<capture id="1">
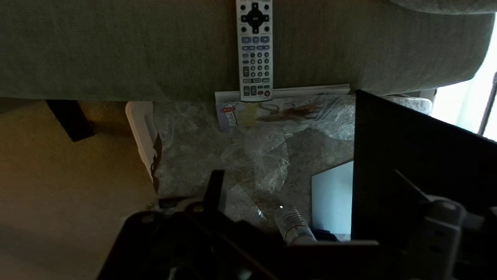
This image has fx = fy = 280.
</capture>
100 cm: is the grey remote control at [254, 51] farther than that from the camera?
No
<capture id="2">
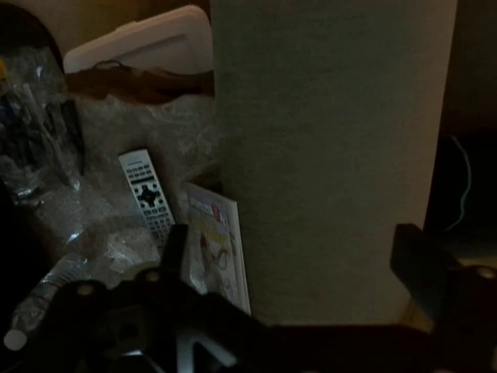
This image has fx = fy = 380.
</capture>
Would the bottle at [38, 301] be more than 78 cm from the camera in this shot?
No
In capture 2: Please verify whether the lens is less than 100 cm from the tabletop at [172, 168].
Yes
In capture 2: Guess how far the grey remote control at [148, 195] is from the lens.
62.9 cm
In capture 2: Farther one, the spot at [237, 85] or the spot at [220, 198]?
The spot at [220, 198]
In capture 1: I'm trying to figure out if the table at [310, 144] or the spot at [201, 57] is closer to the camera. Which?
The spot at [201, 57]
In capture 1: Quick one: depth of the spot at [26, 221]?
118.5 cm
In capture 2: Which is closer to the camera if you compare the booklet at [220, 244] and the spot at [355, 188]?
The spot at [355, 188]
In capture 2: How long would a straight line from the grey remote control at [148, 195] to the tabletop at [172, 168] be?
6.4 cm
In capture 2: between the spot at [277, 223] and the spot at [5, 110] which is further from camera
The spot at [5, 110]
